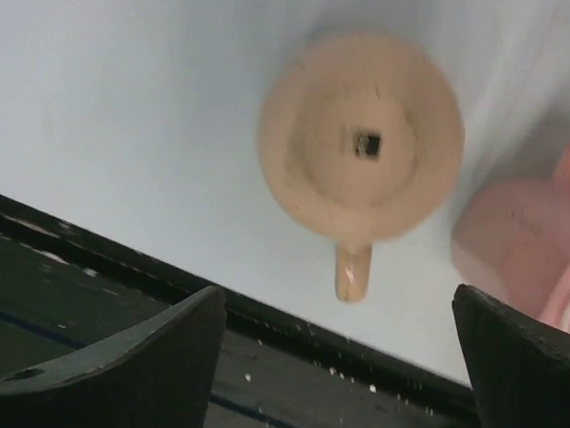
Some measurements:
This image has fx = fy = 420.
- To start with the leftmost of the two items in the image, which should the arm pick up, the pink mug at column 564, row 257 or the beige mug at column 361, row 133?
- The beige mug
- Between the beige mug at column 361, row 133 and the pink mug at column 564, row 257, which would min() with key set to pixel x return, the beige mug at column 361, row 133 or the pink mug at column 564, row 257?
- The beige mug
- If the image is read out row by row starting from the top, is the pink mug at column 564, row 257 reached before the beige mug at column 361, row 133?
- No
- Rotate this image 180 degrees: would the pink mug at column 564, row 257 then appear higher than the beige mug at column 361, row 133?
- Yes
